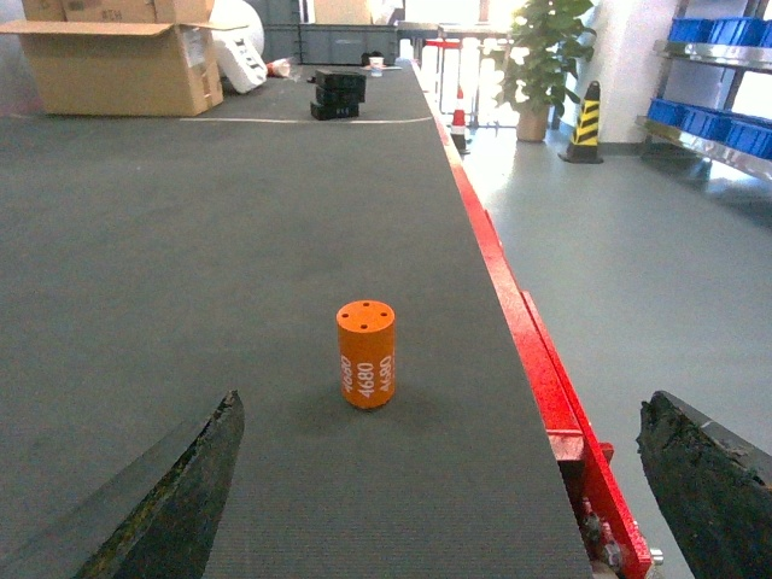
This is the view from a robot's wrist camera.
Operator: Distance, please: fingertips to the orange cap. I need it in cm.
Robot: 26.2 centimeters
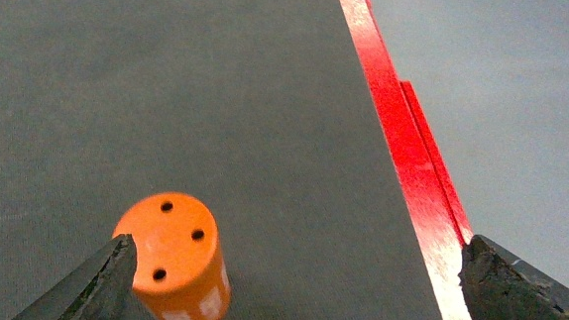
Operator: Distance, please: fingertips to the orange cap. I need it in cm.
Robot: 7.5 centimeters
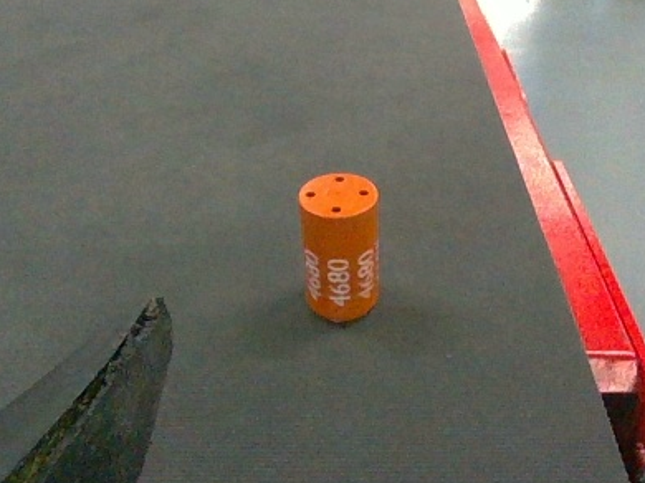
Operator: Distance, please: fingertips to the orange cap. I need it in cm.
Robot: 26.2 centimeters
